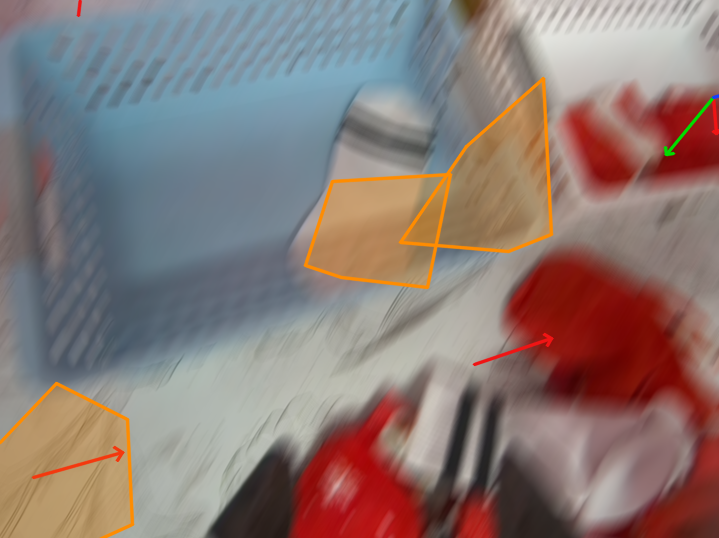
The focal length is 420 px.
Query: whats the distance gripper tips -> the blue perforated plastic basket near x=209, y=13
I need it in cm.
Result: 29.9
